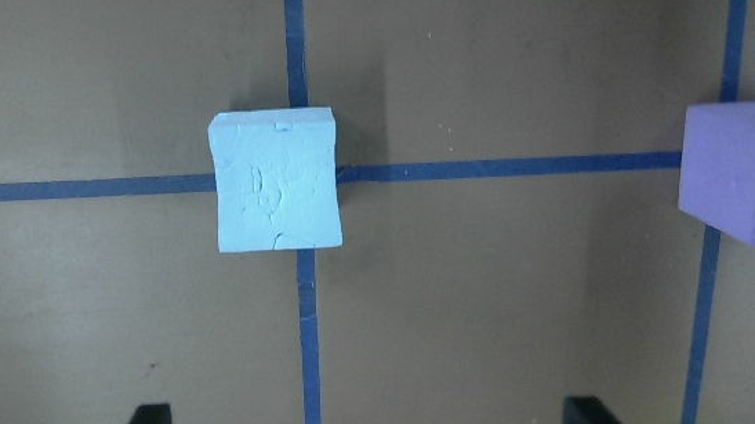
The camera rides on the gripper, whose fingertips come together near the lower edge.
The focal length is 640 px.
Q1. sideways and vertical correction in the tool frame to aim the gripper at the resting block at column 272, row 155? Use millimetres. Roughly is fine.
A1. left by 32; up by 56

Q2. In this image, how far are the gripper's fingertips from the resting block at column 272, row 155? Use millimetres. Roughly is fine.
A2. 154

